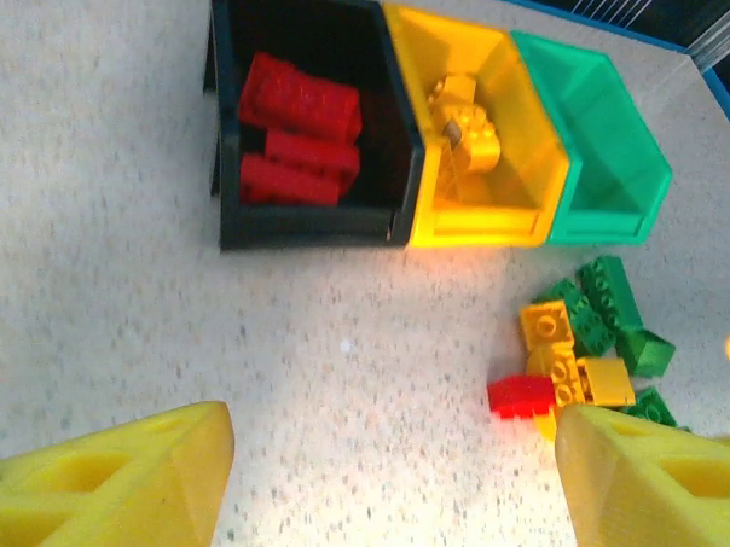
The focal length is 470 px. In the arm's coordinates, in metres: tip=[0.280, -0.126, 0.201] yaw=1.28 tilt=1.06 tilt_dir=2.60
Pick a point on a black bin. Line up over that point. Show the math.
Black bin: pixel (331, 34)
Where the gripper would land: (248, 492)
Gap right in the picture ~ 0.003 m
Gap up in the picture ~ 0.305 m
Picture right, in the arm's axes = (cos(yaw), sin(yaw)) = (cos(1.28), sin(1.28)) = (0.287, 0.958)
Picture up, in the arm's axes = (-sin(yaw), cos(yaw)) = (-0.958, 0.287)
Move = gap right * picture right + gap up * picture up = 0.003 * (0.287, 0.958) + 0.305 * (-0.958, 0.287) = (-0.291, 0.090) m
Target = tip + move = (0.280, -0.126) + (-0.291, 0.090) = (-0.011, -0.036) m
Distance to move = sqrt((-0.291)**2 + 0.090**2) = 0.305 m
Lined up before moving (within 0.02 m)? 0.305 >= 0.02, so no
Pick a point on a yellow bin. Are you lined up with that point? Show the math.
Yellow bin: pixel (455, 46)
Where the gripper would land: (248, 492)
Gap right in the picture ~ 0.104 m
Gap up in the picture ~ 0.331 m
Picture right, in the arm's axes = (cos(yaw), sin(yaw)) = (cos(1.28), sin(1.28)) = (0.287, 0.958)
Picture up, in the arm's axes = (-sin(yaw), cos(yaw)) = (-0.958, 0.287)
Move = gap right * picture right + gap up * picture up = 0.104 * (0.287, 0.958) + 0.331 * (-0.958, 0.287) = (-0.287, 0.195) m
Target = tip + move = (0.280, -0.126) + (-0.287, 0.195) = (-0.007, 0.069) m
Distance to move = sqrt((-0.287)**2 + 0.195**2) = 0.347 m
Lined up (within 0.02 m)? 0.347 >= 0.02, so no
